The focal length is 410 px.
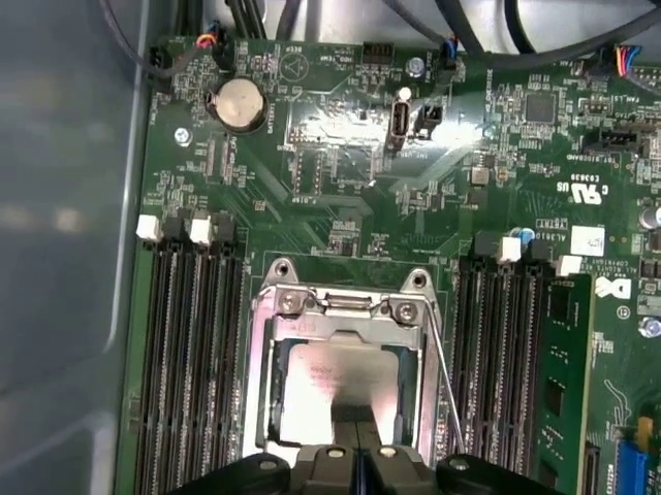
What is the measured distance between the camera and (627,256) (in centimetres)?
16.3

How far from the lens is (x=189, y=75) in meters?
0.173

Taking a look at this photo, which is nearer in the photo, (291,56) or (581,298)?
(581,298)

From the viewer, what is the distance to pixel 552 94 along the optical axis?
16.6 cm

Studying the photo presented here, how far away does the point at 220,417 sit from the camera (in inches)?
6.53

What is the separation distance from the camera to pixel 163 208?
0.171 meters

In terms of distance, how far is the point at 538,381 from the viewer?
157 millimetres

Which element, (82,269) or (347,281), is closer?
(82,269)

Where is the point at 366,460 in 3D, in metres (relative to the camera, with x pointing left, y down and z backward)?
(-0.010, 0.057, -0.111)

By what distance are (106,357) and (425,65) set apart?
174 millimetres

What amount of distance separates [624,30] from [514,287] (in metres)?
0.105

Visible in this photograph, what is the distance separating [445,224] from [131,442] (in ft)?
0.515

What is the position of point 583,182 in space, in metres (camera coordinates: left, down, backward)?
(-0.103, -0.028, -0.164)

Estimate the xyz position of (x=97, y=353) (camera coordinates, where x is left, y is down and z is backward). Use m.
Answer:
(0.088, 0.039, -0.154)

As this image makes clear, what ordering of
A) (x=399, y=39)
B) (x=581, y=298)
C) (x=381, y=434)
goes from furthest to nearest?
1. (x=399, y=39)
2. (x=381, y=434)
3. (x=581, y=298)

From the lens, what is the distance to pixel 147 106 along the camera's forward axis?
172 millimetres

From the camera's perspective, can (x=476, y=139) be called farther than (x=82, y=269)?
Yes

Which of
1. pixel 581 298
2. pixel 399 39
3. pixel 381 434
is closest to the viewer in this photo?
pixel 581 298

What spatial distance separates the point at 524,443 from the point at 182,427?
13.7 centimetres

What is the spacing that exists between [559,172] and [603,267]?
4.2cm

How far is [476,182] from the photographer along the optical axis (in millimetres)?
164

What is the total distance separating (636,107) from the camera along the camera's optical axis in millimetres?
164

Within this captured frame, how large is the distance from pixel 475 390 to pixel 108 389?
0.146 metres
